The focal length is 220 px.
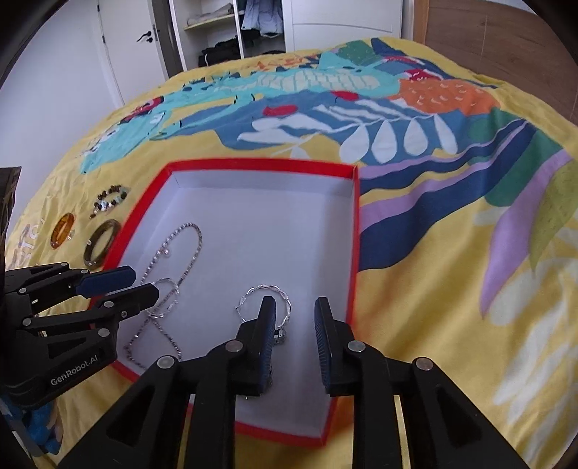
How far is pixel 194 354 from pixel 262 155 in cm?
23.0

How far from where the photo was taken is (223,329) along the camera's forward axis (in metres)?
0.151

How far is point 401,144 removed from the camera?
0.259m

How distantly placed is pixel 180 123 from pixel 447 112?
1.662ft

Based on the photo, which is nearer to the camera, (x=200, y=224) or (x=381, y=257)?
(x=381, y=257)

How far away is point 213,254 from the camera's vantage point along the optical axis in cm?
19.0

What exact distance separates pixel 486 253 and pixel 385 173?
0.454ft

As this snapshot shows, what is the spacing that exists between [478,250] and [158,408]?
0.766 ft

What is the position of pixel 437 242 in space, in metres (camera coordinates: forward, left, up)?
(0.151, -0.119, -0.005)

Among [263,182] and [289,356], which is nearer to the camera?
[289,356]

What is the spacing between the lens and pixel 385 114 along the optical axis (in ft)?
1.044

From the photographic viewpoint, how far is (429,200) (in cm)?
18.0

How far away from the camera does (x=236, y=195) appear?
0.743 feet

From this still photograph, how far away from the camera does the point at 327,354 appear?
0.075 metres

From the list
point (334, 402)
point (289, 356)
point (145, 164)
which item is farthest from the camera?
point (145, 164)

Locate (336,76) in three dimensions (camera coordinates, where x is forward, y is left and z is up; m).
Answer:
(0.489, -0.124, 0.429)

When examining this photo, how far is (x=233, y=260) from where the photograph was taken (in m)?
0.185

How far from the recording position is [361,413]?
4.5cm

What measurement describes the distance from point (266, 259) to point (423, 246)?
0.128 meters

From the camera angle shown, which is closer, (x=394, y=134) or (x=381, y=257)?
(x=381, y=257)

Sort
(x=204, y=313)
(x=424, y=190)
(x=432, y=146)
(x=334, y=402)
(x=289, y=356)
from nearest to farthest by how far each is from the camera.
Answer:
(x=334, y=402) < (x=289, y=356) < (x=204, y=313) < (x=424, y=190) < (x=432, y=146)

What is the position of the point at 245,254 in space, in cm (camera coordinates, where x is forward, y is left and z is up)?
(18.7, 3.7, -1.7)

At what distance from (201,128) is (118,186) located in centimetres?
17.5
